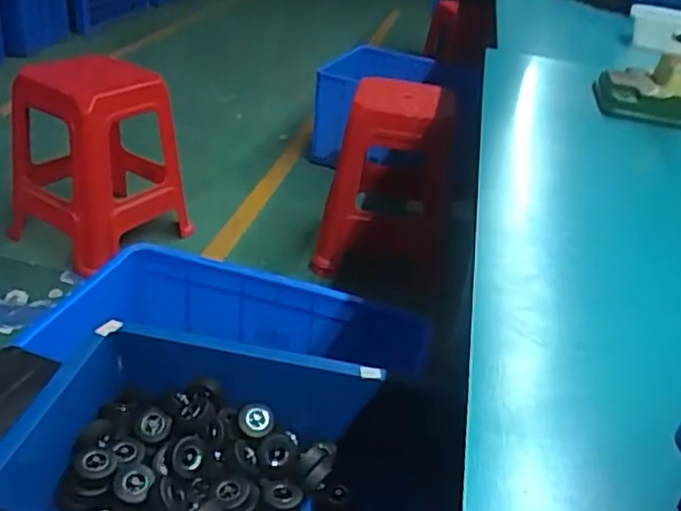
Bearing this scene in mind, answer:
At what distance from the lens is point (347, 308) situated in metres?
1.189

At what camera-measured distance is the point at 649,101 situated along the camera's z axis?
1050mm

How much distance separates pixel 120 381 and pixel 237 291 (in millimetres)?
574

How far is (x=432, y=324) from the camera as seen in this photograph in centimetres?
116.4

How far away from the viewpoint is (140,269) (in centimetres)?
132.7

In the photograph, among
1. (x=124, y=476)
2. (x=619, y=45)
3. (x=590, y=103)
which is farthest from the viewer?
(x=619, y=45)

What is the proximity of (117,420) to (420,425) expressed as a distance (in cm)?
30.2

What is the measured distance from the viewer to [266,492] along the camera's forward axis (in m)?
0.620

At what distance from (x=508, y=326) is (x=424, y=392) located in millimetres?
156

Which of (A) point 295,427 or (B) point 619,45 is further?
(B) point 619,45

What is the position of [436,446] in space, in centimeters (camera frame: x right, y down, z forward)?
(9.3, 18.5, 64.1)

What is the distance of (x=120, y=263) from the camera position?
4.421 feet

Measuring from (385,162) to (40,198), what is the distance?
112.9 centimetres

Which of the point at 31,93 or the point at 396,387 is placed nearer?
the point at 396,387

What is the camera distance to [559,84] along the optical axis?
133.7 cm

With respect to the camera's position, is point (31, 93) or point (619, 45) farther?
point (31, 93)

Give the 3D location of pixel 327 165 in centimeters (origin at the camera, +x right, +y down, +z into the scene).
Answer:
(-5.4, -36.6, 269.3)

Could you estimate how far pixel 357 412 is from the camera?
67.1cm

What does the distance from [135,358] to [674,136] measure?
2.999 ft

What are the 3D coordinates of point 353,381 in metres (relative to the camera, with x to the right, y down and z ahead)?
(0.013, 0.124, 0.657)

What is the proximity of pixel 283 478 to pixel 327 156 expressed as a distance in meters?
2.131

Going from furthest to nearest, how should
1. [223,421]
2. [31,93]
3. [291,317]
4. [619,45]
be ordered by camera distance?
[31,93] → [619,45] → [291,317] → [223,421]

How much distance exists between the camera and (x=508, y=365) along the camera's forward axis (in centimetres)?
47.2
